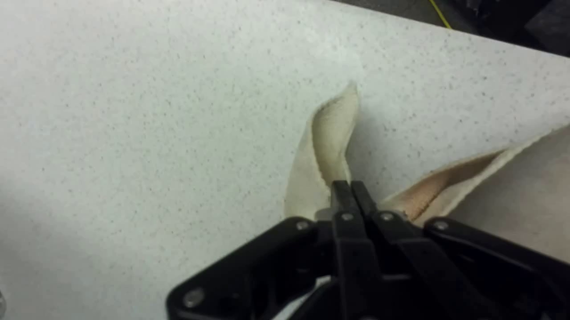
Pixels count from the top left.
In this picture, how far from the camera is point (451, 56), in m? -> 0.208 m
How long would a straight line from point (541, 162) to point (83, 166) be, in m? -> 0.365 m
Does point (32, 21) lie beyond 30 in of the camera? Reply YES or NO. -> NO
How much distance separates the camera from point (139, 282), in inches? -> 11.7 in
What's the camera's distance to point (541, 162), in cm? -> 19.1 cm
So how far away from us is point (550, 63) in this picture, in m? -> 0.191 m
